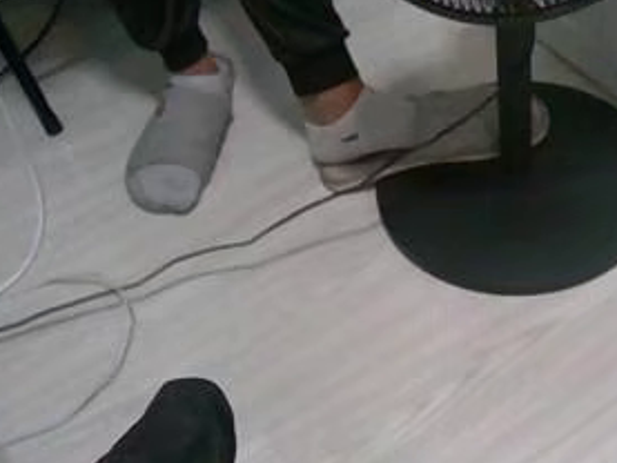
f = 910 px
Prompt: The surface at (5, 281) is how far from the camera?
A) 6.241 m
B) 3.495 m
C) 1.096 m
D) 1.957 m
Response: C

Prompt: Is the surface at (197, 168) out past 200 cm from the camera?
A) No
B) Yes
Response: A

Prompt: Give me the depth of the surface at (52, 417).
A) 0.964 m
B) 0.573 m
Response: A

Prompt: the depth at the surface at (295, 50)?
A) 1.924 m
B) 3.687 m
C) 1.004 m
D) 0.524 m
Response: C

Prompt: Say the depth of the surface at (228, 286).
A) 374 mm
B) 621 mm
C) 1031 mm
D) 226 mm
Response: C

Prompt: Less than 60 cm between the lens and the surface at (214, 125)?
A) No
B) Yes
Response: A

